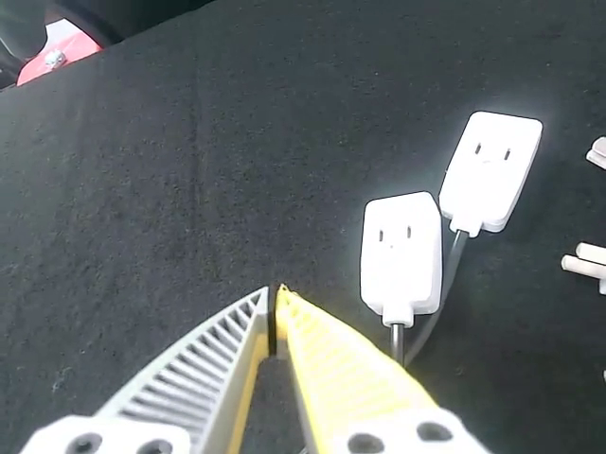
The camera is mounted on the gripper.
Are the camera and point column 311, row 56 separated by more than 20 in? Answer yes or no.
no
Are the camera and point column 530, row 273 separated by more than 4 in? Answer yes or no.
yes
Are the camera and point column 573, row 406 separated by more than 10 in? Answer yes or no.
no
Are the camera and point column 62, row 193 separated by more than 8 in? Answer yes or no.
yes
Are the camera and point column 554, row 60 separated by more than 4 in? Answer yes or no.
yes
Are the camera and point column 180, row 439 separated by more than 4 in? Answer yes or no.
no
